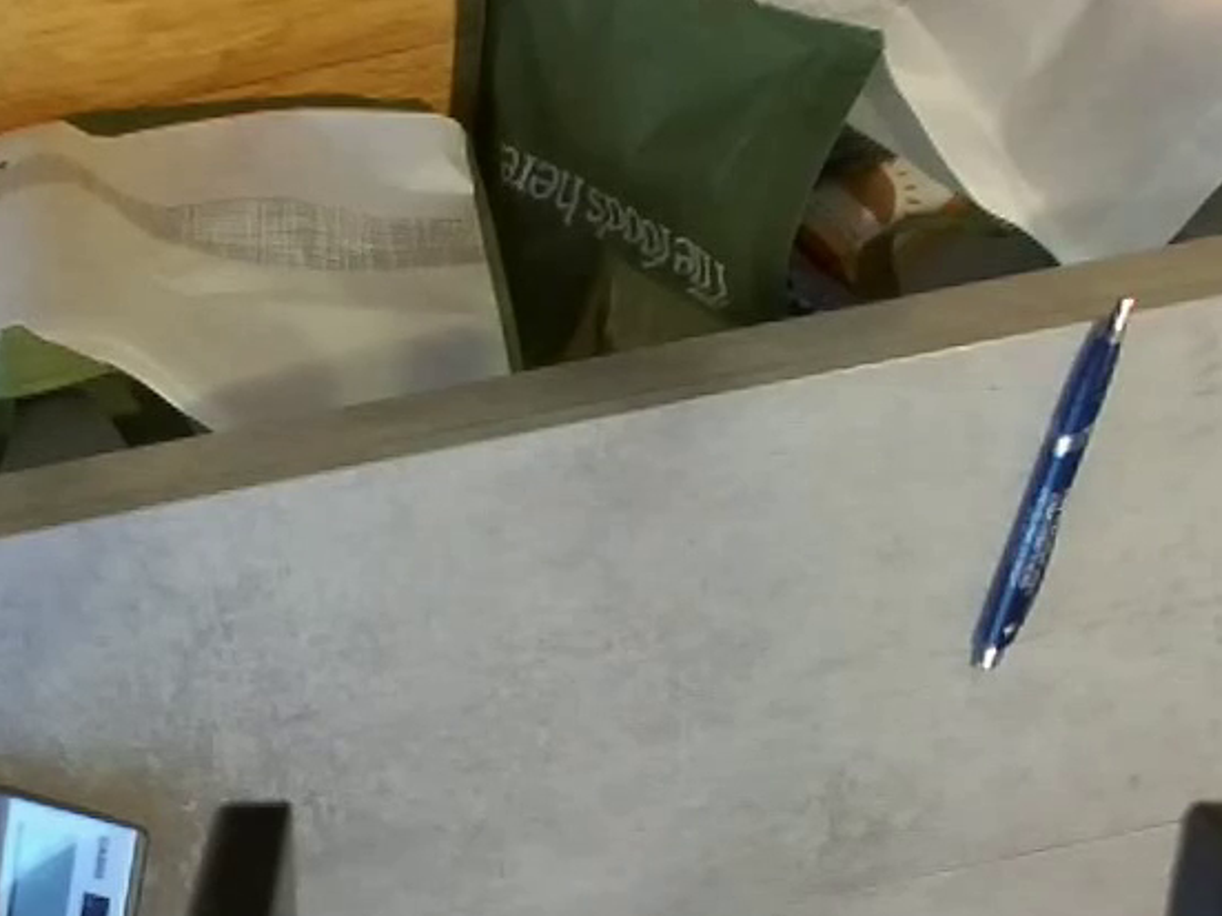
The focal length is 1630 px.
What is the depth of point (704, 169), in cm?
98.2
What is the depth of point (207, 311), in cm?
98.0
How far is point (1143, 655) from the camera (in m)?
0.64
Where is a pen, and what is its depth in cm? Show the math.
Pixel: (1054, 482)
Endpoints: (985, 668), (1119, 299)
Span in the image = √((1119 - 985)² + (668 - 299)²) = 393 px
Real span ≈ 14.4 cm
Distance = focal length · real span / span in the image = 1630 · 14.4 / 393 = 59.7 cm
